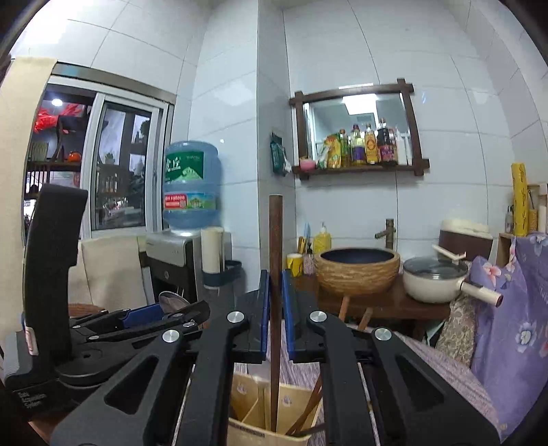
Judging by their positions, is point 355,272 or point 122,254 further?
point 122,254

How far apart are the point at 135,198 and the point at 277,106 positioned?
0.913 meters

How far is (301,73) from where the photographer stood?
116.0 cm

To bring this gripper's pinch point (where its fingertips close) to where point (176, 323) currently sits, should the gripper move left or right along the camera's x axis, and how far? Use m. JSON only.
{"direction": "left", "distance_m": 0.062}

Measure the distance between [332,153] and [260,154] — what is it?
392mm

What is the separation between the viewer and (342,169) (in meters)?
1.013

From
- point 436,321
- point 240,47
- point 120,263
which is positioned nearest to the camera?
point 436,321

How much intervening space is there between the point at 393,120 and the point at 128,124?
143.0 centimetres

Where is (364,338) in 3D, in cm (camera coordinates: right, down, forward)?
(3.7, 4.8, 7.1)

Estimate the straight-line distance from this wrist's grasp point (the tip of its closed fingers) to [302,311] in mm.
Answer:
48

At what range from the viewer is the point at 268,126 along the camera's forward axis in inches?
38.09

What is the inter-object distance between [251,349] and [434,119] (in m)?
1.317

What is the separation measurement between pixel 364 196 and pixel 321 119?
528mm

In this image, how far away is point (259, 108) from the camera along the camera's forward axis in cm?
89.7

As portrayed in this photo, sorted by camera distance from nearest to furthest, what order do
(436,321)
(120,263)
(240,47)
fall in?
(436,321), (120,263), (240,47)

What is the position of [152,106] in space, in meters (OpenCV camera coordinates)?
(-0.665, -0.626, 0.879)

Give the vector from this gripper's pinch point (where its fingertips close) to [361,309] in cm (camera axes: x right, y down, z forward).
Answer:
(30.1, 26.6, 51.2)

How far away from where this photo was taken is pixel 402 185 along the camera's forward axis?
0.950 m

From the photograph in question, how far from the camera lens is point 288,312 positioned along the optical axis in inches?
3.18

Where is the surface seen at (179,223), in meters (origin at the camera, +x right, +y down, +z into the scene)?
(-0.412, 0.008, 0.847)

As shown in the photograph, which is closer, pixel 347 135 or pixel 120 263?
pixel 120 263

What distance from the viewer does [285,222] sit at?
1.127 metres

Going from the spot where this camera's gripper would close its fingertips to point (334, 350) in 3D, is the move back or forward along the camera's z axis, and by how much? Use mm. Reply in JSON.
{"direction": "back", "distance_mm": 69}

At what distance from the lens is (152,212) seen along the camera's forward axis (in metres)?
0.966

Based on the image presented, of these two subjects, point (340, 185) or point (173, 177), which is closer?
point (173, 177)

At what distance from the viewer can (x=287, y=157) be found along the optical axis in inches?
45.39

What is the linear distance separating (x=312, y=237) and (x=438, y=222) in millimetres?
726
